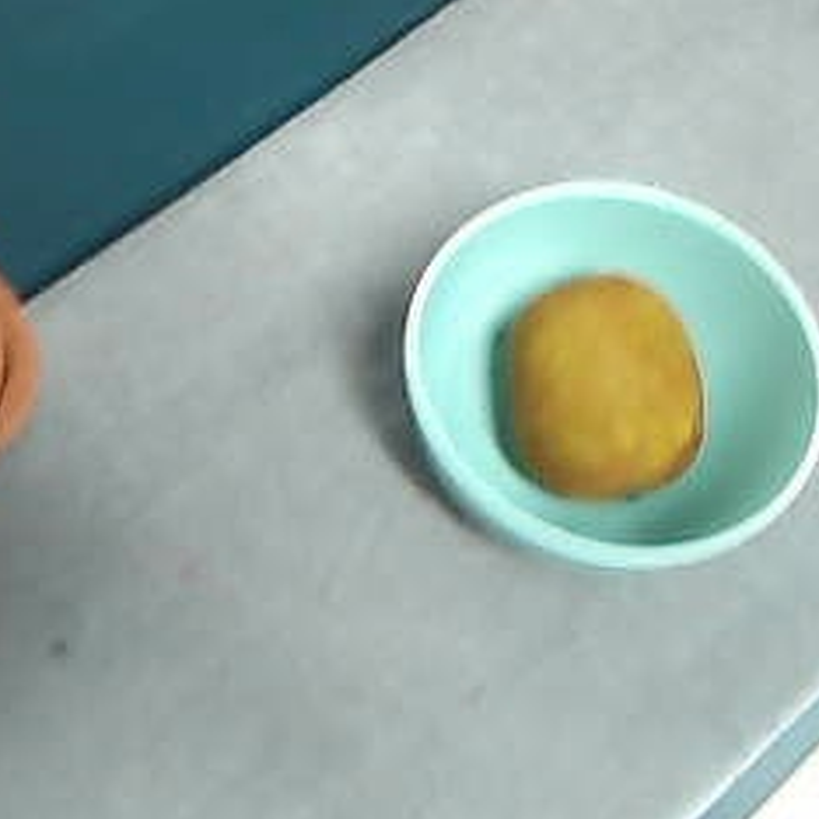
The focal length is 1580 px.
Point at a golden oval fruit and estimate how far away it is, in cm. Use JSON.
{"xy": [603, 383], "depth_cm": 46.0}
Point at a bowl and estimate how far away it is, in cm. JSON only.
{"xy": [435, 362], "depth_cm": 48.7}
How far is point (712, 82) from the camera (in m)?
0.57
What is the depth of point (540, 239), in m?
0.50
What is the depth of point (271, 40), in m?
0.56
